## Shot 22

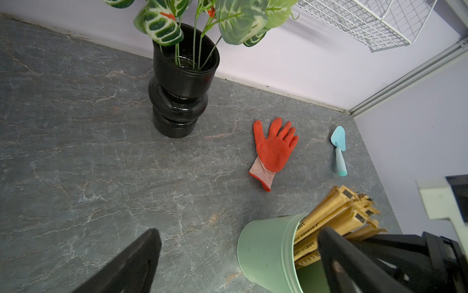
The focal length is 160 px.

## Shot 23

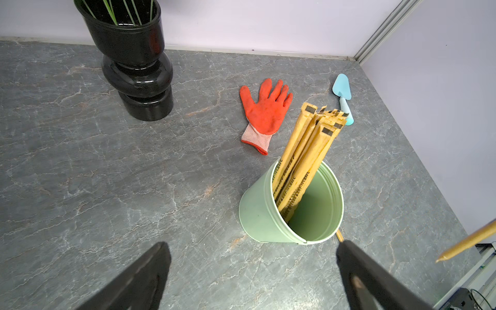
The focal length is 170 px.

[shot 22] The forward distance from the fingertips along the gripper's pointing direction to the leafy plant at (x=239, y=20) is 161 mm.
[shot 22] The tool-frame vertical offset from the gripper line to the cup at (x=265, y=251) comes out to 152 mm down.
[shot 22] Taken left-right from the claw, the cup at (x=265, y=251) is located 44 mm to the right.
